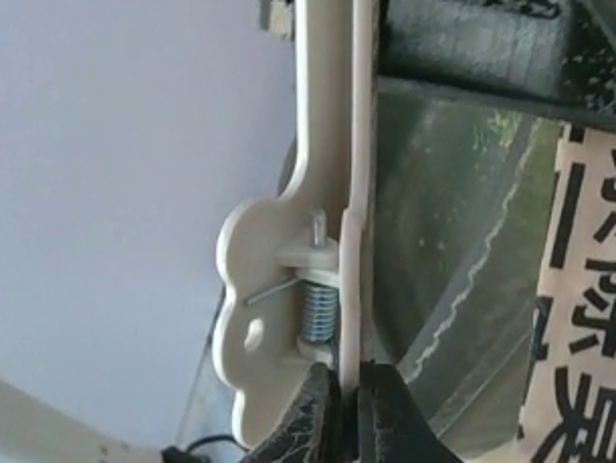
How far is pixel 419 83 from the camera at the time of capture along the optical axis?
204 mm

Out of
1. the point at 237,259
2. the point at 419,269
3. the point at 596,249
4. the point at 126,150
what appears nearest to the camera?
the point at 237,259

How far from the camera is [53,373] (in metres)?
0.909

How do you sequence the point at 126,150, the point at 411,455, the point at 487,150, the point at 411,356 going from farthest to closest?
the point at 126,150 > the point at 487,150 > the point at 411,356 > the point at 411,455

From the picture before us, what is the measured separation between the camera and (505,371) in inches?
14.44

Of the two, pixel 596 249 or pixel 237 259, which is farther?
pixel 596 249

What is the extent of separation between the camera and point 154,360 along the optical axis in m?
0.941

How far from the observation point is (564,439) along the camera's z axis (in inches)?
6.62

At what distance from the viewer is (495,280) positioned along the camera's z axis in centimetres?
34.8

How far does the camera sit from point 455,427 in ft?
1.283

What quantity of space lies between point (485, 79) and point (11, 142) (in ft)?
2.167

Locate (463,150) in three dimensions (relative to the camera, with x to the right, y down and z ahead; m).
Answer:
(0.098, -0.050, 0.540)

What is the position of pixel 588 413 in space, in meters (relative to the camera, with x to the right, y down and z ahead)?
(0.056, 0.036, 0.168)

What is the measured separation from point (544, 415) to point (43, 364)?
2.620ft

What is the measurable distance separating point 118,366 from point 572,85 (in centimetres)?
80.5

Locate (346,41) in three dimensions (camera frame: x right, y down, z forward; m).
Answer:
(0.006, -0.029, 0.136)

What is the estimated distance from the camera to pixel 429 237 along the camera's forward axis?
0.563 m

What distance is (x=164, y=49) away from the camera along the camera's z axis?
0.787 m

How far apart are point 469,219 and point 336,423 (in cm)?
42.0

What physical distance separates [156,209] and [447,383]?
1.721ft

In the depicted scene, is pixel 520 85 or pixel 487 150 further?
pixel 487 150

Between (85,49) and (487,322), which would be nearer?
(487,322)
